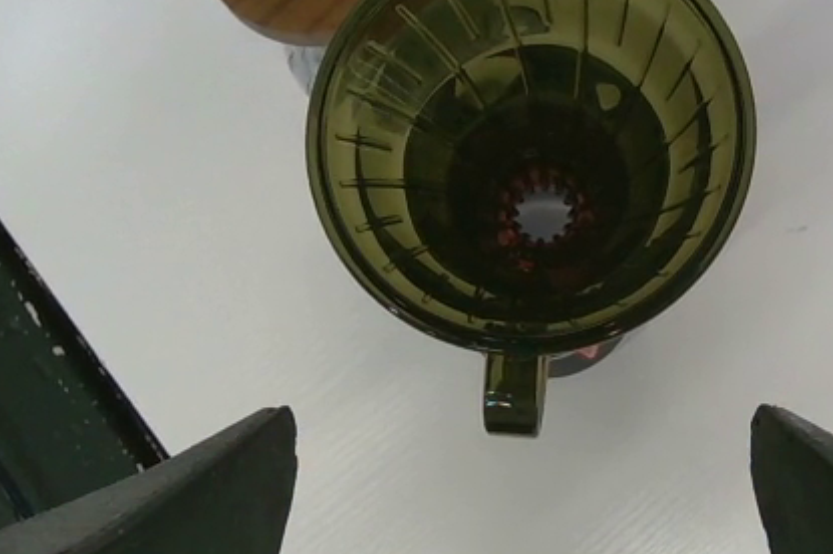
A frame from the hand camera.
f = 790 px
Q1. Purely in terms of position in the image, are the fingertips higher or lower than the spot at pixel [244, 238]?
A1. lower

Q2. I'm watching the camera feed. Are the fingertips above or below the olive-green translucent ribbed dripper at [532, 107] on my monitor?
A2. below

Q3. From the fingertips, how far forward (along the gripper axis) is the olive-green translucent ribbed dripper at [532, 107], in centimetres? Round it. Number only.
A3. 13

